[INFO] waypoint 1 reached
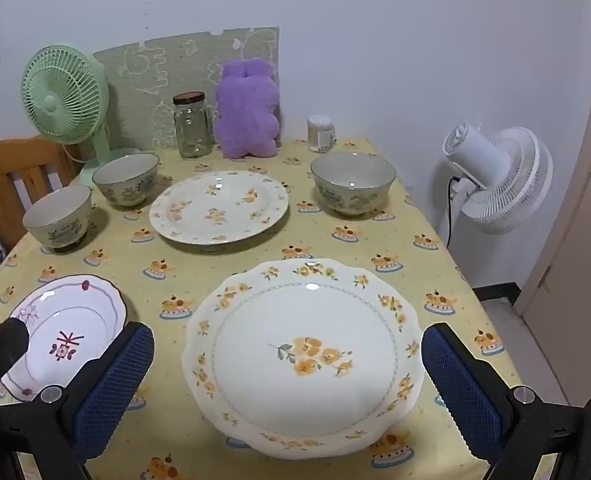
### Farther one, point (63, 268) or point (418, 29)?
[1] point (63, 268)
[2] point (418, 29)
[2]

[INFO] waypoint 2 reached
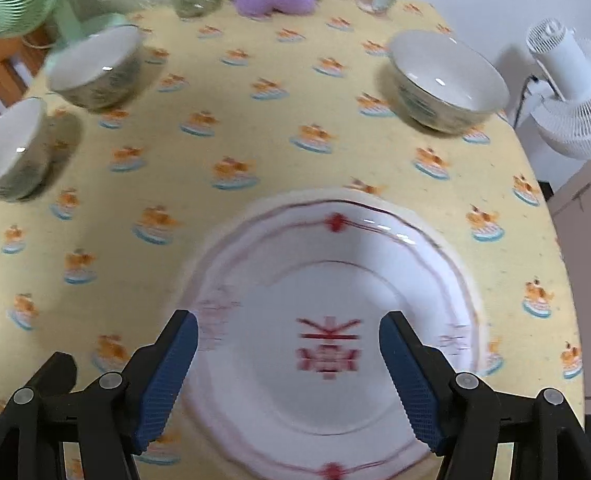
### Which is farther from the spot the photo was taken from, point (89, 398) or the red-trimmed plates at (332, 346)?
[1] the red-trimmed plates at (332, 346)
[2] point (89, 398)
[1]

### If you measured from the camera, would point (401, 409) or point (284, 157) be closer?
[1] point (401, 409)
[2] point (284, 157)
[1]

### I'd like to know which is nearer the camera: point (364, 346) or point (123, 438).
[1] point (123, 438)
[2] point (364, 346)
[1]

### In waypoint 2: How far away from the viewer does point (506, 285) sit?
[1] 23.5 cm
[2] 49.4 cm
[1]

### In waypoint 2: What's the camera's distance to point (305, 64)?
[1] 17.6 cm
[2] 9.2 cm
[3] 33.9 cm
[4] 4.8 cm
[3]

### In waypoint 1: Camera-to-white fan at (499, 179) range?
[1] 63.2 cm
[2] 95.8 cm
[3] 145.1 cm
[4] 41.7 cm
[1]

